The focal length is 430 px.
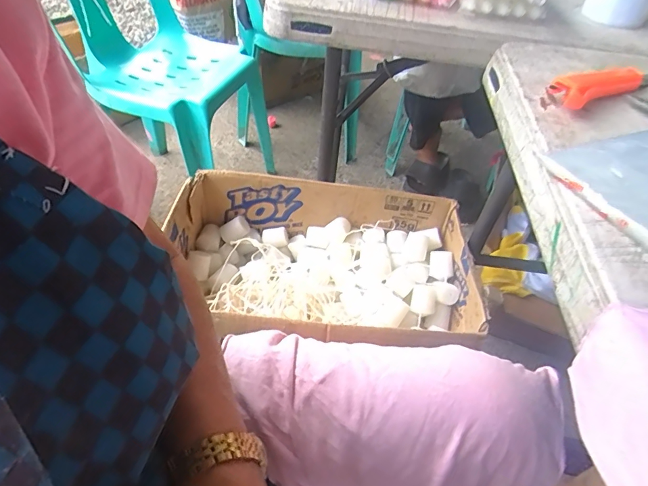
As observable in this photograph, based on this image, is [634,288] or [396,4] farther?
[396,4]

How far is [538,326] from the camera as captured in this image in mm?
869

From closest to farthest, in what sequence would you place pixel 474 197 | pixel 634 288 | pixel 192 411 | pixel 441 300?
pixel 192 411, pixel 634 288, pixel 441 300, pixel 474 197

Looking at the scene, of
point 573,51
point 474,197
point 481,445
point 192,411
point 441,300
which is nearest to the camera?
point 192,411

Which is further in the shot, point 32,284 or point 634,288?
point 634,288

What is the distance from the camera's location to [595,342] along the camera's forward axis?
0.818ft

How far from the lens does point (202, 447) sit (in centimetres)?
21.4

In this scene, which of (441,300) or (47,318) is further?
(441,300)

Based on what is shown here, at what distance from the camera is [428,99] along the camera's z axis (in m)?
1.136

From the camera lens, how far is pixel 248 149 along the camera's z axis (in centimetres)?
161.7

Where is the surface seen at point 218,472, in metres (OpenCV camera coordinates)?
(-0.051, 0.112, 0.208)

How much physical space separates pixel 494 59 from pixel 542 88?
0.388ft

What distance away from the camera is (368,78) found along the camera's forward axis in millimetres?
973

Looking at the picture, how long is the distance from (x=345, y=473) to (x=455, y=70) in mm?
951

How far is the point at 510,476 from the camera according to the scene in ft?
1.032

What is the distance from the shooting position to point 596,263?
0.909ft

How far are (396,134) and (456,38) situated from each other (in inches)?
37.33

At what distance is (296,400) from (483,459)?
141 millimetres

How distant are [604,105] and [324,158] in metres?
0.473

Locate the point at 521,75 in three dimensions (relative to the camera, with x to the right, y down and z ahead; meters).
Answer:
(0.220, -0.187, 0.476)

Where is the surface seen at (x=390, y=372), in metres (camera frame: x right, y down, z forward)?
(0.052, 0.101, 0.332)

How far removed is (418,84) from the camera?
3.626 feet

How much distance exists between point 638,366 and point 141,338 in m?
0.244
